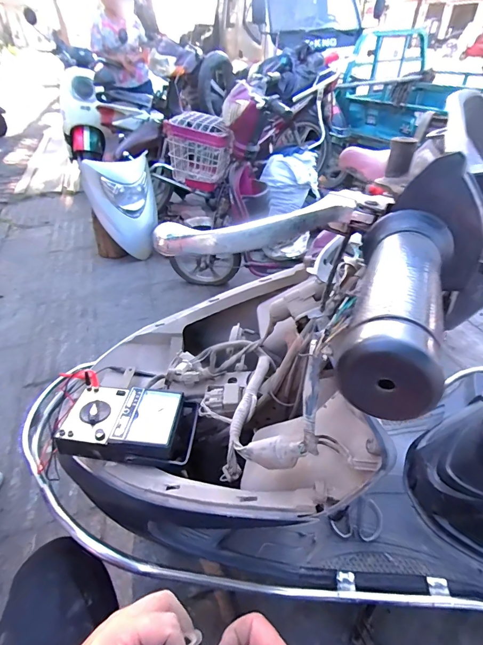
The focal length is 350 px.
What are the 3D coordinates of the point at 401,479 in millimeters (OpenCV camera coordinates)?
(384, 377, 835)

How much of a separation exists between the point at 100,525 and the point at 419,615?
903 mm

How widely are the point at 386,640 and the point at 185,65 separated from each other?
285.1 cm

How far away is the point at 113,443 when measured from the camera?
1.610 feet

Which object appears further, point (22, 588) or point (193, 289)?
point (193, 289)

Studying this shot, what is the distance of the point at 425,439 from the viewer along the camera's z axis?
0.894 m

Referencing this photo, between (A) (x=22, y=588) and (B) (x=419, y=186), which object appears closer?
(B) (x=419, y=186)

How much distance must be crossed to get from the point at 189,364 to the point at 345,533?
568mm

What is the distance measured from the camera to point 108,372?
71.1 cm

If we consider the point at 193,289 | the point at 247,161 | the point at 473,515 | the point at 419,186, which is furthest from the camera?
the point at 193,289

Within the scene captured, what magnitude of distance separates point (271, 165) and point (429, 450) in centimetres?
217.5

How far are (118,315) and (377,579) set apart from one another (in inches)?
58.31

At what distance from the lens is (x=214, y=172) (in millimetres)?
1756

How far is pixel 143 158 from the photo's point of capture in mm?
2353

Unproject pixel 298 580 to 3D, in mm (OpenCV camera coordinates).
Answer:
(120, 542, 728)

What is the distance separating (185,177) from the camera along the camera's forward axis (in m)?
1.687

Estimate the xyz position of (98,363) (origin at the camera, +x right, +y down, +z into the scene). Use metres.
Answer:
(-0.305, 0.088, 0.738)

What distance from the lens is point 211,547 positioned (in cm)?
62.0

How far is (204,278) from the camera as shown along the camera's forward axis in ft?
6.762

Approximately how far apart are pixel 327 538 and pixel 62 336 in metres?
1.431

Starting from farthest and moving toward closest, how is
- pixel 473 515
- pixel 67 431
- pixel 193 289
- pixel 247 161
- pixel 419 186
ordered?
pixel 193 289 > pixel 247 161 > pixel 473 515 > pixel 67 431 > pixel 419 186

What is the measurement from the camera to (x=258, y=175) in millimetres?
2569
